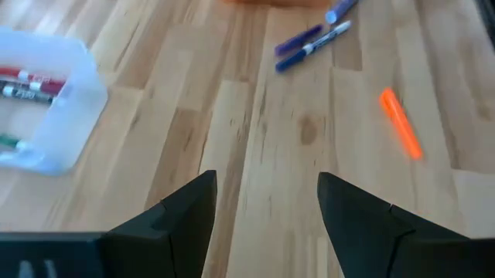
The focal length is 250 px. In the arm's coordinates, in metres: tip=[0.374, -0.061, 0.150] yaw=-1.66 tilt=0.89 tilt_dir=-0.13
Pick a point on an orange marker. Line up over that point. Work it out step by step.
Orange marker: at (390, 105)
Going straight down, the gripper lands at: (253, 241)
Gap right in the picture ≈ 0.161 m
Gap up in the picture ≈ 0.145 m
Picture right, in the arm's axes = (cos(yaw), sin(yaw)) = (cos(-1.66), sin(-1.66)) = (-0.089, -0.996)
Picture up, in the arm's axes = (-sin(yaw), cos(yaw)) = (0.996, -0.089)
Move = gap right × picture right + gap up × picture up = 0.161 × (-0.089, -0.996) + 0.145 × (0.996, -0.089) = (0.130, -0.173) m
New position = tip + move = (0.374, -0.061) + (0.130, -0.173) = (0.504, -0.234) m
Length of the move = √(0.130² + (-0.173)²) = 0.216 m
Lined up before the move (within 0.02 m)? 0.216 ≥ 0.02, so no
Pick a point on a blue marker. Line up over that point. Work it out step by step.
Blue marker: at (313, 46)
Going straight down, the gripper lands at: (253, 241)
Gap right in the picture ≈ 0.080 m
Gap up in the picture ≈ 0.233 m
Picture right, in the arm's axes = (cos(yaw), sin(yaw)) = (cos(-1.66), sin(-1.66)) = (-0.089, -0.996)
Picture up, in the arm's axes = (-sin(yaw), cos(yaw)) = (0.996, -0.089)
Move = gap right × picture right + gap up × picture up = 0.080 × (-0.089, -0.996) + 0.233 × (0.996, -0.089) = (0.225, -0.100) m
New position = tip + move = (0.374, -0.061) + (0.225, -0.100) = (0.599, -0.161) m
Length of the move = √(0.225² + (-0.100)²) = 0.246 m
Lined up before the move (within 0.02 m)? 0.246 ≥ 0.02, so no
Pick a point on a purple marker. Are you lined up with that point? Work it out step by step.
Purple marker: at (296, 42)
Going straight down, the gripper lands at: (253, 241)
Gap right in the picture ≈ 0.059 m
Gap up in the picture ≈ 0.246 m
Picture right, in the arm's axes = (cos(yaw), sin(yaw)) = (cos(-1.66), sin(-1.66)) = (-0.089, -0.996)
Picture up, in the arm's axes = (-sin(yaw), cos(yaw)) = (0.996, -0.089)
Move = gap right × picture right + gap up × picture up = 0.059 × (-0.089, -0.996) + 0.246 × (0.996, -0.089) = (0.240, -0.081) m
New position = tip + move = (0.374, -0.061) + (0.240, -0.081) = (0.614, -0.142) m
Length of the move = √(0.240² + (-0.081)²) = 0.253 m
Lined up (within 0.02 m)? 0.253 ≥ 0.02, so no
